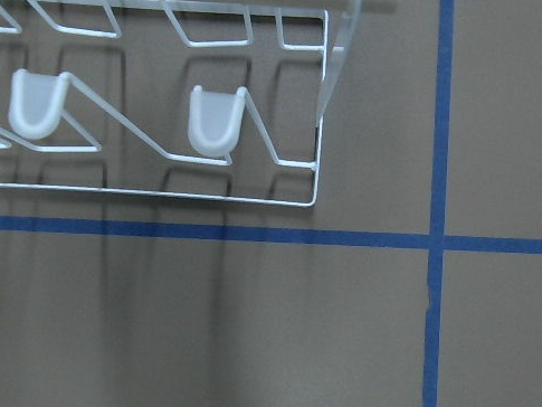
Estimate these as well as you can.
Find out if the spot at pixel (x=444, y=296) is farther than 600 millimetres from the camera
no
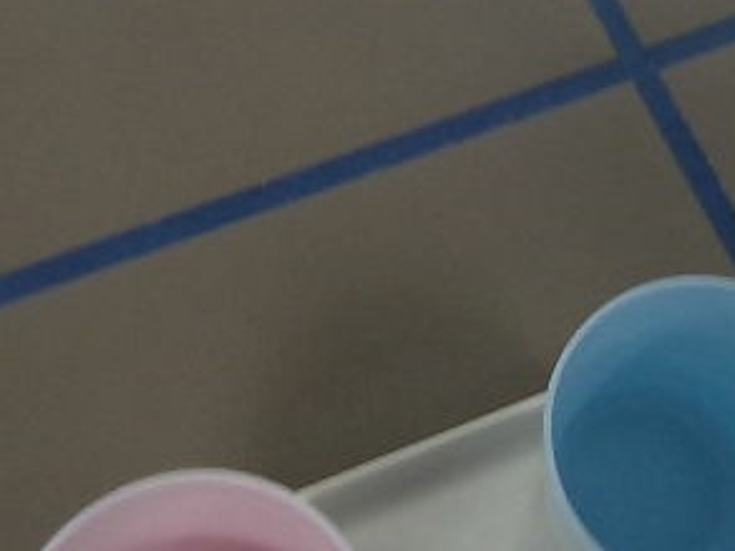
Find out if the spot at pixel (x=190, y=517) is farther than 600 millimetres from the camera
no
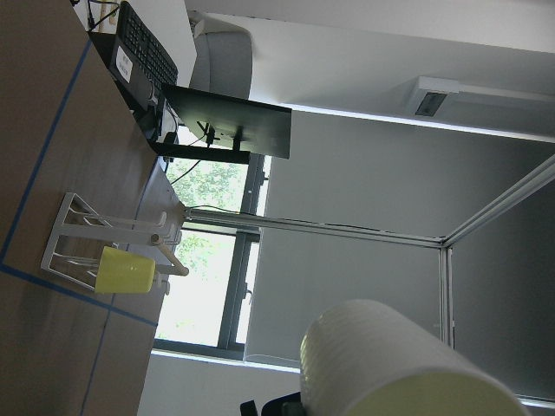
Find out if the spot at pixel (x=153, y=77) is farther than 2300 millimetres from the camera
no
